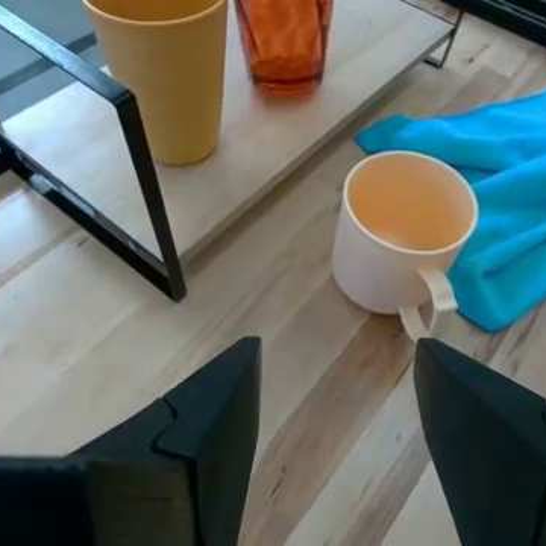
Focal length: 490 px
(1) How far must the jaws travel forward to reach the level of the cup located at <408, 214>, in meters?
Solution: 0.264 m.
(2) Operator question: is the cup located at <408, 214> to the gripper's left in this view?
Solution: No.
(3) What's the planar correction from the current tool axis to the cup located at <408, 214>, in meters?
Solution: Right by 0.068 m, down by 0.025 m.
